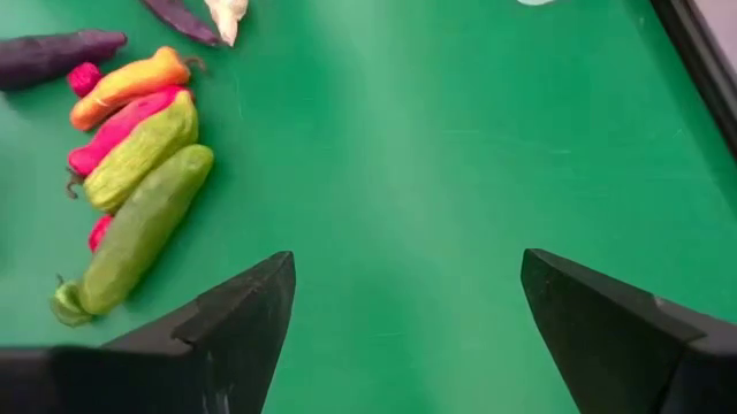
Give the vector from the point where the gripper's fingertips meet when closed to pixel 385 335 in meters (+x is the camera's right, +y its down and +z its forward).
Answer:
(0.005, 0.090, 0.206)

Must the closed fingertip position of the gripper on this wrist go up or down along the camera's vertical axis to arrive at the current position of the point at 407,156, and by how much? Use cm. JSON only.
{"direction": "up", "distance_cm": 6.6}

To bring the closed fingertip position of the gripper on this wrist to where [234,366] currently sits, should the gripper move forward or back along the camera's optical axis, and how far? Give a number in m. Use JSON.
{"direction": "back", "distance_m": 0.039}

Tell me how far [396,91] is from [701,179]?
0.289 metres

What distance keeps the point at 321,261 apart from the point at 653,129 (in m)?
0.332

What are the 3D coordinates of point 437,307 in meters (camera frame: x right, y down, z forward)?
(0.060, 0.085, 0.318)

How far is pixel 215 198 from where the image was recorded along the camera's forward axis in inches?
13.85

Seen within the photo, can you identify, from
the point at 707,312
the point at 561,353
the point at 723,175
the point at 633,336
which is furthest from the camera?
the point at 723,175

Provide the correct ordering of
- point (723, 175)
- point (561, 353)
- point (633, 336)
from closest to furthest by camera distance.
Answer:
point (633, 336) < point (561, 353) < point (723, 175)

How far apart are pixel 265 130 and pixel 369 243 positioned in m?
0.151

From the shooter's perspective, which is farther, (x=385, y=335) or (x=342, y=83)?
(x=342, y=83)

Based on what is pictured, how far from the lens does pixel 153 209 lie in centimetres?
31.1

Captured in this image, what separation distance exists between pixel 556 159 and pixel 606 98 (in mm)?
82

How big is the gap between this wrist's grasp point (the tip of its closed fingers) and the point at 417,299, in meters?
0.222

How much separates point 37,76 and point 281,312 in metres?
0.451

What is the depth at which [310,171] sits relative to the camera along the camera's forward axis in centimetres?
35.3

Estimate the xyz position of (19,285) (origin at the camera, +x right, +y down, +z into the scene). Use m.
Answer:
(-0.322, 0.073, 0.342)

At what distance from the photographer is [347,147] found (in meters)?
0.356

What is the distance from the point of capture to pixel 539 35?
1.226ft

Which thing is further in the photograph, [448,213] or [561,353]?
[448,213]

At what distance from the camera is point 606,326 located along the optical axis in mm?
73

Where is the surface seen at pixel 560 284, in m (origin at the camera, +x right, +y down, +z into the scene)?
(0.045, 0.018, 0.087)

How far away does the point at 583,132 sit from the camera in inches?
13.68

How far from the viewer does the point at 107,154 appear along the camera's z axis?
33.0 cm

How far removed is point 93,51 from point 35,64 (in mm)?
57

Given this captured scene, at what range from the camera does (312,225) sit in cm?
34.1

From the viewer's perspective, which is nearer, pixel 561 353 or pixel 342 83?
pixel 561 353
